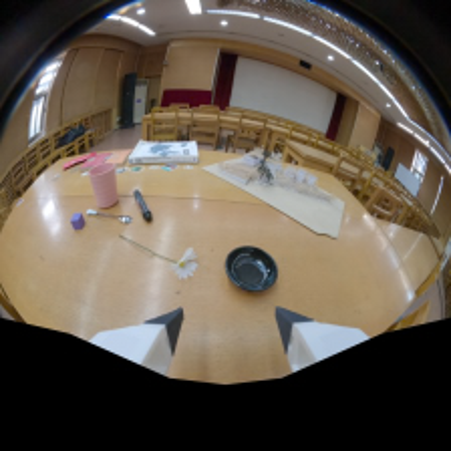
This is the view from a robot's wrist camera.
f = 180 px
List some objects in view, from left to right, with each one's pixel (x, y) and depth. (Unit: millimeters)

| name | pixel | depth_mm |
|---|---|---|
| pink cup | [103, 176] | 323 |
| white book | [145, 152] | 613 |
| black marker pen | [145, 212] | 363 |
| wooden chair | [164, 125] | 1964 |
| white daisy flower | [186, 266] | 302 |
| wooden chair | [204, 123] | 1973 |
| wooden chair | [248, 135] | 2404 |
| black bowl | [250, 268] | 308 |
| white projection screen | [290, 95] | 5070 |
| beige paper sheet | [321, 216] | 504 |
| wooden chair | [347, 170] | 1279 |

